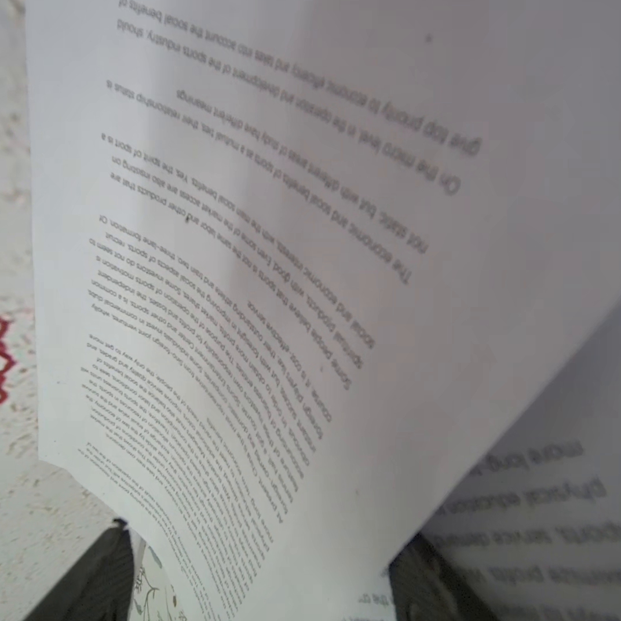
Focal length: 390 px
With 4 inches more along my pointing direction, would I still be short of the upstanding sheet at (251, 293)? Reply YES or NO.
NO
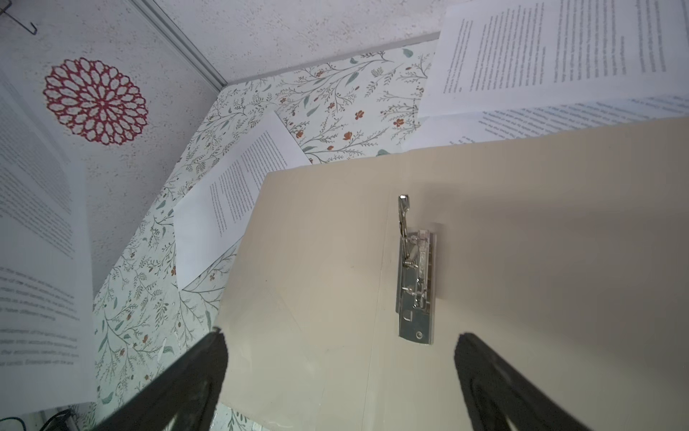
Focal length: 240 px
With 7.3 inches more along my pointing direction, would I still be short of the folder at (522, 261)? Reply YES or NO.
NO
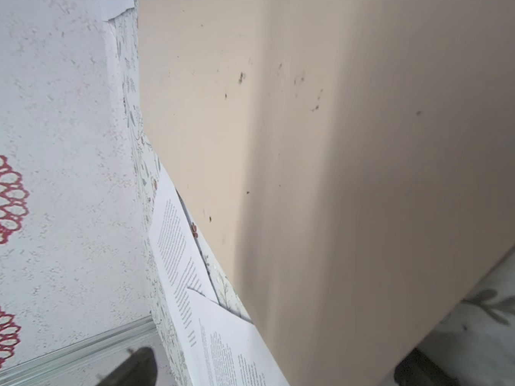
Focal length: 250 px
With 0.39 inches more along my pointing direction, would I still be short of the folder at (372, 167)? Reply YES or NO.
YES
